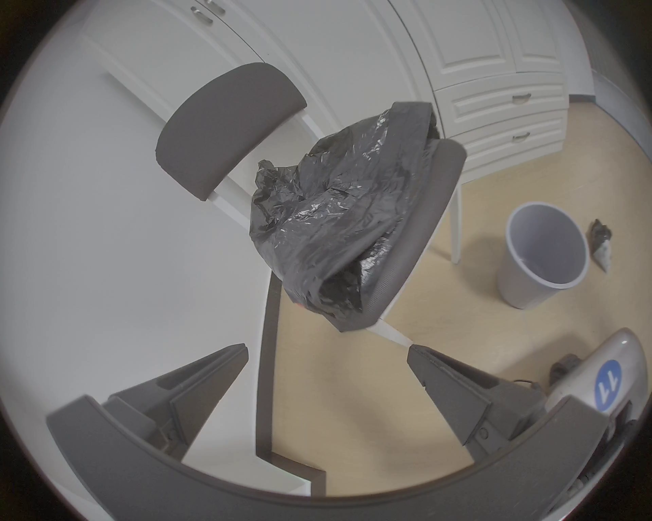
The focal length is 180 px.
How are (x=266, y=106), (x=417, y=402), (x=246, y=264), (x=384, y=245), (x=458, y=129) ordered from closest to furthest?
1. (x=384, y=245)
2. (x=266, y=106)
3. (x=417, y=402)
4. (x=458, y=129)
5. (x=246, y=264)

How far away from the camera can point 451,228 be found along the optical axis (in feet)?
1.35

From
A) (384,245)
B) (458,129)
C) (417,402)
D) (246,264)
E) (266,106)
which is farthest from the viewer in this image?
(246,264)

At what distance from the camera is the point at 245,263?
2.811 feet

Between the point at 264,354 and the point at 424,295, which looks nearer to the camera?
the point at 424,295

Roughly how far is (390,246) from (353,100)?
53.5 centimetres

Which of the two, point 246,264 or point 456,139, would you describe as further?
point 246,264

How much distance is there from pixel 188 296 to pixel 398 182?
2.450 feet

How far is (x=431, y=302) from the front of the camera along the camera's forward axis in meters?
0.53

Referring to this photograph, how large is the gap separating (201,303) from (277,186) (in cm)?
55.3

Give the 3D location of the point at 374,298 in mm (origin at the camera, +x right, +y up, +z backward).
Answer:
(54, -41, -190)

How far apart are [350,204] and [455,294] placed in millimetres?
505

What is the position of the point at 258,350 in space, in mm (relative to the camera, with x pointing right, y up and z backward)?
(-309, -411, -727)

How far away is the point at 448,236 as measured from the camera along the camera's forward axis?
595 mm

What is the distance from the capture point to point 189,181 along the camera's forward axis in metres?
0.30

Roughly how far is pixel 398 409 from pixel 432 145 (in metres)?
0.67

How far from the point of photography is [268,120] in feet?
1.14

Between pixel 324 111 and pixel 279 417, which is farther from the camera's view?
pixel 279 417

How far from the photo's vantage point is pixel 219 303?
0.66 metres

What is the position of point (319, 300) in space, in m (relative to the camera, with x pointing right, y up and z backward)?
(-0.005, -0.034, -0.151)

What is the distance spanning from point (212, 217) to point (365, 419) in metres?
1.06

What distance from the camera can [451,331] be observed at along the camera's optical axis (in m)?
0.45

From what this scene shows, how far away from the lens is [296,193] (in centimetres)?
36.0
